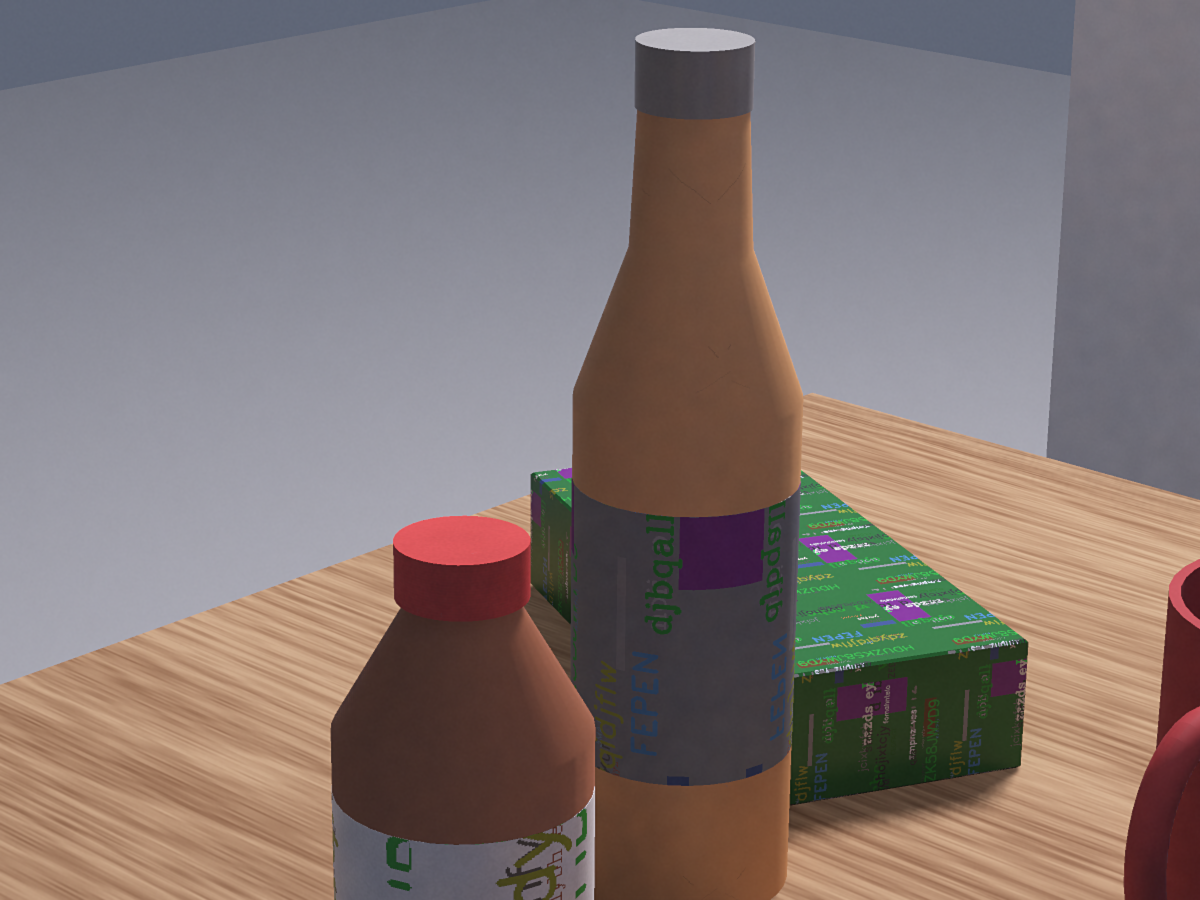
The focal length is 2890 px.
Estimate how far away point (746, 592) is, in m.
0.741
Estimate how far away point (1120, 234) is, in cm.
131.0
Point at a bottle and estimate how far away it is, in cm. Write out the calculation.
Position in the image: (688, 506)
Edges: (572, 463), (800, 465)
Span in pixels = √((800 - 572)² + (465 - 463)²) = 228 px
Physical span ≈ 5.9 cm
Distance from the camera = focal length × physical span / span in pixels = 2890 × 5.9 / 228 = 74.8 cm
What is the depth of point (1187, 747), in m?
0.679
